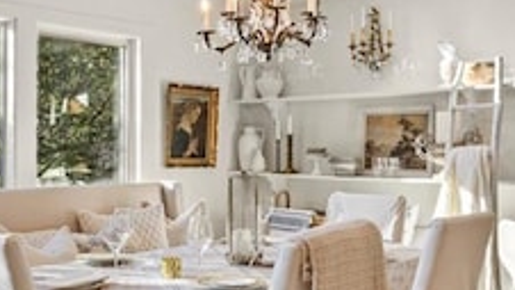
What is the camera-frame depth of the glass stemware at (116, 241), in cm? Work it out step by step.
Edges: (114, 213), (122, 264)
Real size across the line of sight ≈ 27.4 cm
Size in the image = √((122 − 114)² + (264 − 213)²) = 52 px
Focal length ≈ 730 px
Distance = focal length × real size / size in the image = 730 × 27.4 / 52 = 384.7 cm
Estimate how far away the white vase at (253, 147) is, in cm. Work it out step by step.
Edges: (250, 126), (252, 173)
Real size across the line of sight ≈ 39.8 cm
Size in the image = √((252 − 250)² + (173 − 126)²) = 47 px
Distance = focal length × real size / size in the image = 730 × 39.8 / 47 = 618.2 cm
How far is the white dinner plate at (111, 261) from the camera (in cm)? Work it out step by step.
Edges: (82, 259), (133, 262)
Real size across the line of sight ≈ 23.3 cm
Size in the image = √((133 − 82)² + (262 − 259)²) = 51 px
Distance = focal length × real size / size in the image = 730 × 23.3 / 51 = 333.5 cm
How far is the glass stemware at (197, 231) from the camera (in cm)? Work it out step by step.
Edges: (199, 205), (199, 257)
Real size across the line of sight ≈ 31.8 cm
Size in the image = 257 − 205 = 52 px
Distance = focal length × real size / size in the image = 730 × 31.8 / 52 = 446.4 cm
